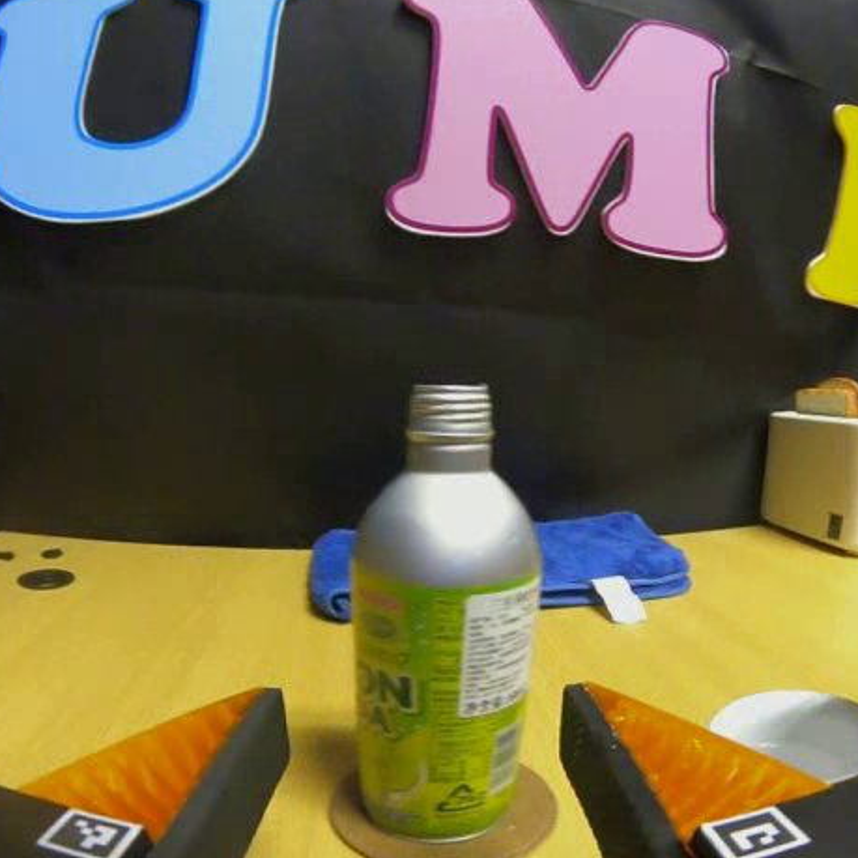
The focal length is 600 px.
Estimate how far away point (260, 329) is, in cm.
49.1
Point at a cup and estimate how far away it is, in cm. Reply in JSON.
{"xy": [800, 731], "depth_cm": 21.2}
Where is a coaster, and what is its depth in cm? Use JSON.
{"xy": [445, 857], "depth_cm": 17.9}
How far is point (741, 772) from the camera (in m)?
0.09
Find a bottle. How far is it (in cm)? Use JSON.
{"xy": [447, 636], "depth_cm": 17.3}
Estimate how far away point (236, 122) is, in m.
0.43
